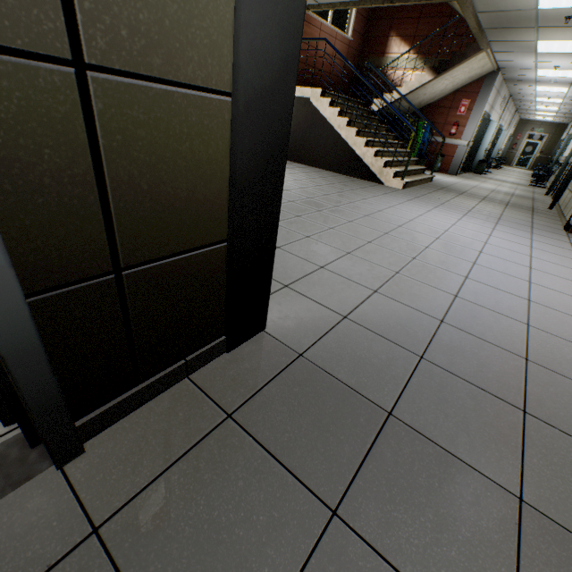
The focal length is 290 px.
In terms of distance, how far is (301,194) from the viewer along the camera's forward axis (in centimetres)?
477

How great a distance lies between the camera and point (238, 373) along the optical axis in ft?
4.48

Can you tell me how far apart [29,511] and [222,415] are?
1.98 ft

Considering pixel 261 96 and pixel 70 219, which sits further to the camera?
pixel 261 96

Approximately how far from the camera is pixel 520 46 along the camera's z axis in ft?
23.0

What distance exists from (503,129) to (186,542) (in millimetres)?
22933

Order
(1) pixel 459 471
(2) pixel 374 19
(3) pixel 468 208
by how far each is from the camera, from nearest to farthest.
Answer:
1. (1) pixel 459 471
2. (3) pixel 468 208
3. (2) pixel 374 19

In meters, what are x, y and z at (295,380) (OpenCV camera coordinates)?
(0.05, 0.45, 1.37)

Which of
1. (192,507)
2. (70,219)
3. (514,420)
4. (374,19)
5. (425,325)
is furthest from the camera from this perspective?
(374,19)

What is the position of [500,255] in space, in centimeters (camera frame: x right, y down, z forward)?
(257, -37, 342)

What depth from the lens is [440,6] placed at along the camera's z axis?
953 centimetres

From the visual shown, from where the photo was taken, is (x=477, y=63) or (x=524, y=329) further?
(x=477, y=63)

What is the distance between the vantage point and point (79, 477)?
3.01 ft

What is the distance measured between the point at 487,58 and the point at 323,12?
5.27 m

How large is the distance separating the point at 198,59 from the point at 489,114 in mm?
14473

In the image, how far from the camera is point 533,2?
487 cm

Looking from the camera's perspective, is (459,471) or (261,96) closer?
(261,96)

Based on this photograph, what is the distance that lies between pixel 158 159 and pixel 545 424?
196cm

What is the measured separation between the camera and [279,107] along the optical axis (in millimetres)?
1057

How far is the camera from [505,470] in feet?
3.70

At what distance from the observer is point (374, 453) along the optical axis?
111cm

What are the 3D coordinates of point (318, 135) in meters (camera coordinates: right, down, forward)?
(0.85, -3.92, 7.45)

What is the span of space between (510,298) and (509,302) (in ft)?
0.35
